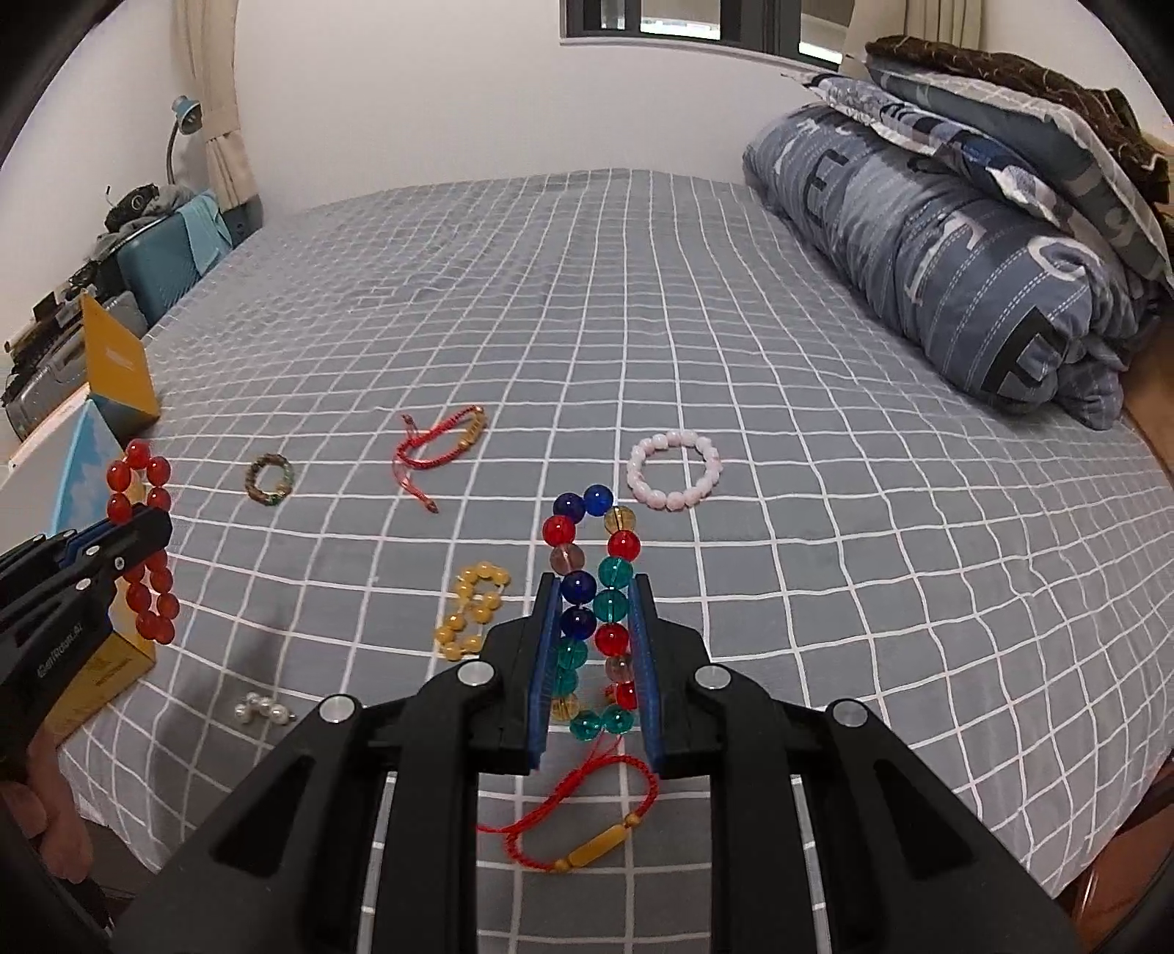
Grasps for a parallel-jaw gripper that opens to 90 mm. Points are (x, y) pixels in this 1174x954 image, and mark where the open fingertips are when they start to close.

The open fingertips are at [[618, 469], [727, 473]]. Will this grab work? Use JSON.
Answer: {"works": true}

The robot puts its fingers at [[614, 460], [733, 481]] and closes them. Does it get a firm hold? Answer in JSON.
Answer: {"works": true}

